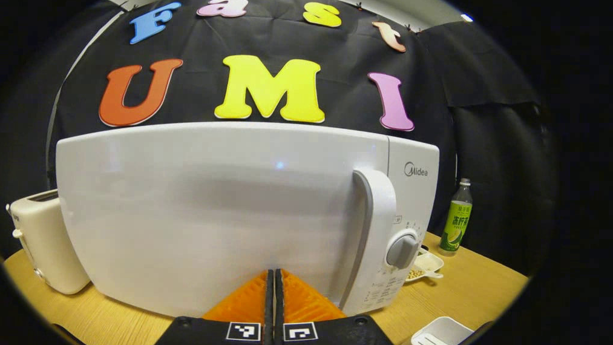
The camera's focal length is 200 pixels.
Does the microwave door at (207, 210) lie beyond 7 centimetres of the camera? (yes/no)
yes
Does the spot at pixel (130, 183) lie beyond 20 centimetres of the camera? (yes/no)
no
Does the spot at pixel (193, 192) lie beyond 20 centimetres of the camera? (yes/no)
no
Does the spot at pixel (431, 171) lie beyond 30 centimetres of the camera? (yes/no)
no
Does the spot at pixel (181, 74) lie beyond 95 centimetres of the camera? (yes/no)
no
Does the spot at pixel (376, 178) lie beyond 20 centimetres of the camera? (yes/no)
no
